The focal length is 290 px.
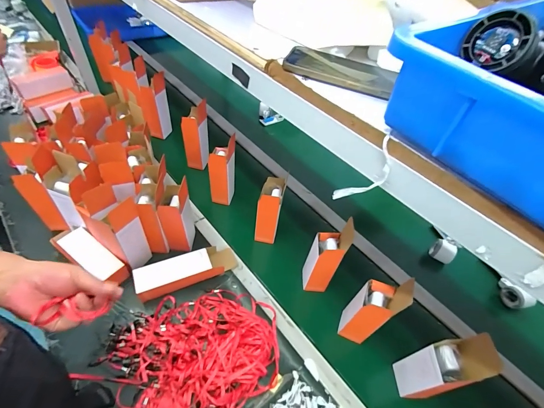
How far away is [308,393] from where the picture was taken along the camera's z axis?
58.6cm

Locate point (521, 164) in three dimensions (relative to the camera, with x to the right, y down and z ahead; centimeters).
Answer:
(17.4, -2.7, 20.0)

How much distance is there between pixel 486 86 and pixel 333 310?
71.6cm

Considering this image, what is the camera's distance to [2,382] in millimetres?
278

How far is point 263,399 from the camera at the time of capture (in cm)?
57.6

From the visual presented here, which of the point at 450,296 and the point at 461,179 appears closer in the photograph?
the point at 461,179

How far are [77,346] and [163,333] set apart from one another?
0.183 meters

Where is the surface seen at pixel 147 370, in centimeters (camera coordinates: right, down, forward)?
(-25.3, 33.9, 58.0)

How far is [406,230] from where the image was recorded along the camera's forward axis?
0.981 meters

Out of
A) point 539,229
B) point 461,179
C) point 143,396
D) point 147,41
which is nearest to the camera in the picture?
point 539,229

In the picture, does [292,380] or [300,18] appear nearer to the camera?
[300,18]

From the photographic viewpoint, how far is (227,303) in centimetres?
68.9

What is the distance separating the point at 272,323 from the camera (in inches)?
26.31

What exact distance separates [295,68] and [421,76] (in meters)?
0.166

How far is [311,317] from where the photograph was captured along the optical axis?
2.673ft

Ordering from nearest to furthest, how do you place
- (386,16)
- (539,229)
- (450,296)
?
(539,229) → (386,16) → (450,296)

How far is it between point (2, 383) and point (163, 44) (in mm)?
1749

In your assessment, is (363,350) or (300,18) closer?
(300,18)

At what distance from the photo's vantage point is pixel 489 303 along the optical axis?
30.79 inches

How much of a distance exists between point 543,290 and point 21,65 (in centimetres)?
170.6

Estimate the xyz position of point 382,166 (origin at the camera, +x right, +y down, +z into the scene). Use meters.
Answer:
(0.114, -0.039, 0.295)

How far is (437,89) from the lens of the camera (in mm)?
210

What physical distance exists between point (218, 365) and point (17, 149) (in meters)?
0.657
